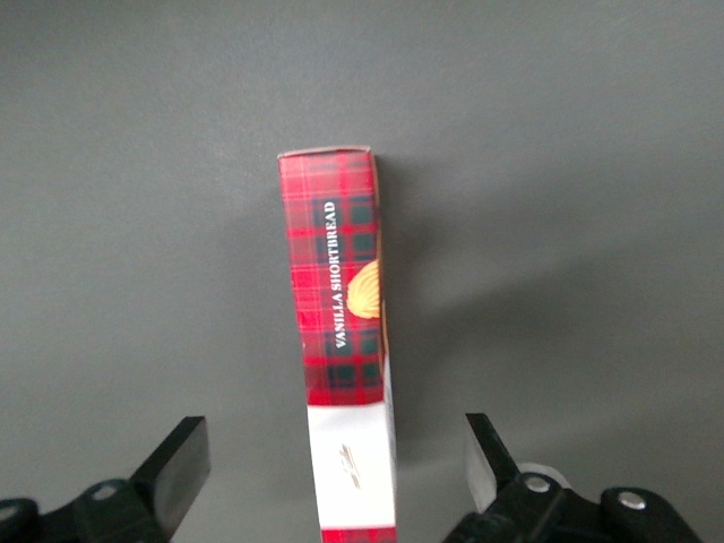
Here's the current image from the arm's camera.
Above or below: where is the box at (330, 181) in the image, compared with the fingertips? above
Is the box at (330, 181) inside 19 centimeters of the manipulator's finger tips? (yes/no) yes
